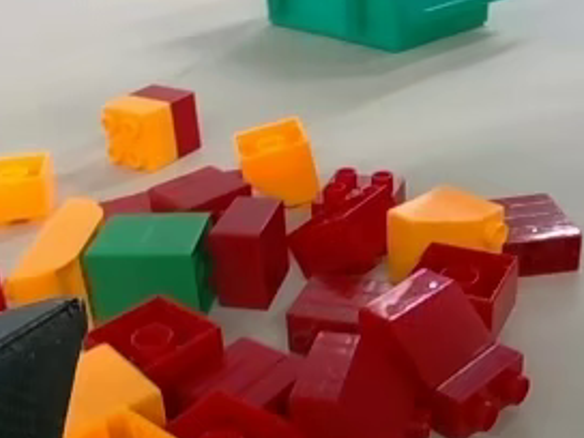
closer to camera: the surface at (112,325) or the surface at (387,284)?
Answer: The surface at (112,325).
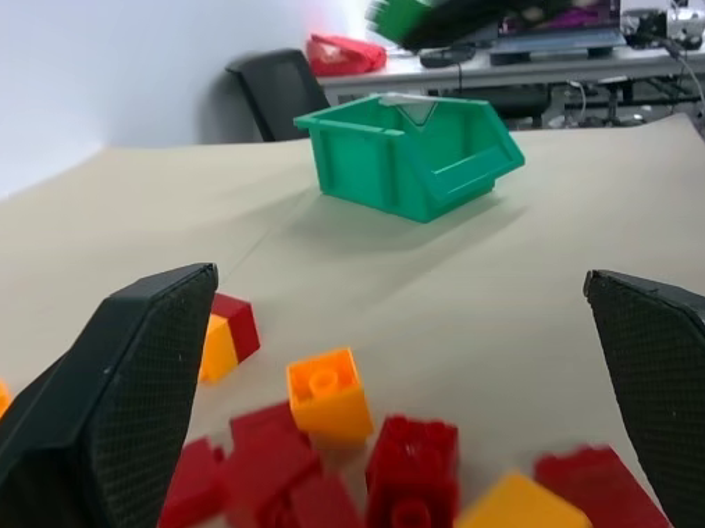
closer to camera: the bin at (409,156) or the surface at (212,82)?
Answer: The bin at (409,156).
